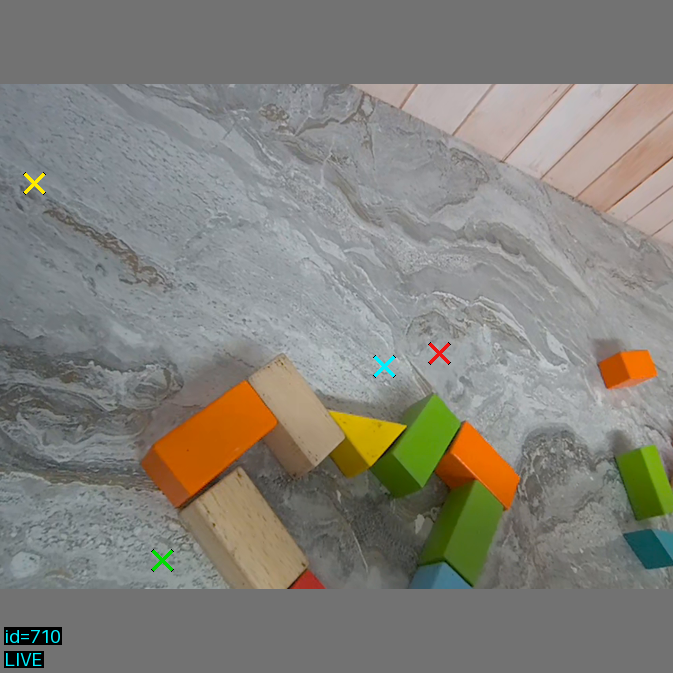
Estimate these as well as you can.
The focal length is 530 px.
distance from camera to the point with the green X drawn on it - 26.7 cm
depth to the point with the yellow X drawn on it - 31.7 cm
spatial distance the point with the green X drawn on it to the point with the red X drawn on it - 23.9 cm
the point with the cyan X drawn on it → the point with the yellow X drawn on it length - 22.7 cm
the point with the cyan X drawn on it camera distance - 38.1 cm
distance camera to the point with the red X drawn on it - 41.4 cm
